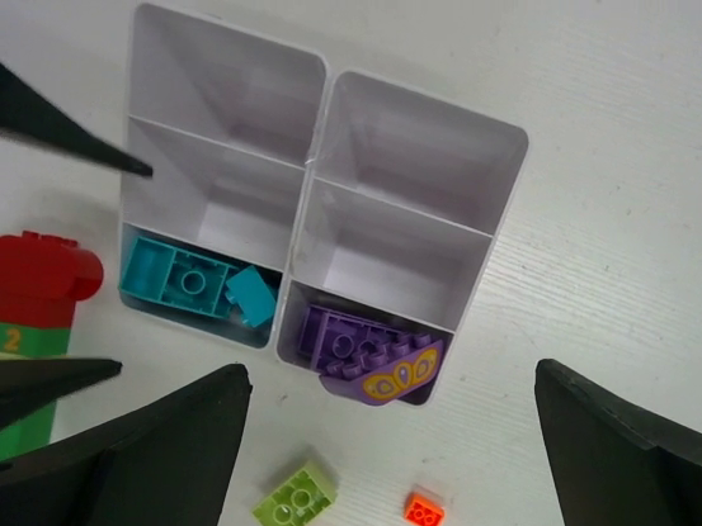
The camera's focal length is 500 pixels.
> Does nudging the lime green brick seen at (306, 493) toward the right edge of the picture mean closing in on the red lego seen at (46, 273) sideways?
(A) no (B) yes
A
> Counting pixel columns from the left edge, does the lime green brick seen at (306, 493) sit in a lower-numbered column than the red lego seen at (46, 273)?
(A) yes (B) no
B
